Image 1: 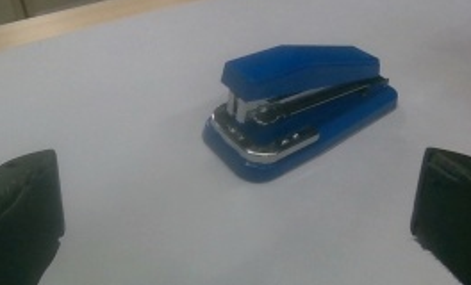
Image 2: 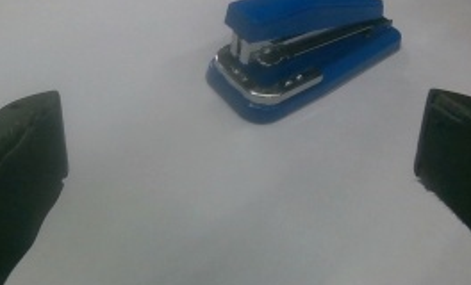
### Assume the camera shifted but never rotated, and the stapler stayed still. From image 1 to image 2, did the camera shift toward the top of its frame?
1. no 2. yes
1.

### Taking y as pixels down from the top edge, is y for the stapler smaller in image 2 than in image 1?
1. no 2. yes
2.

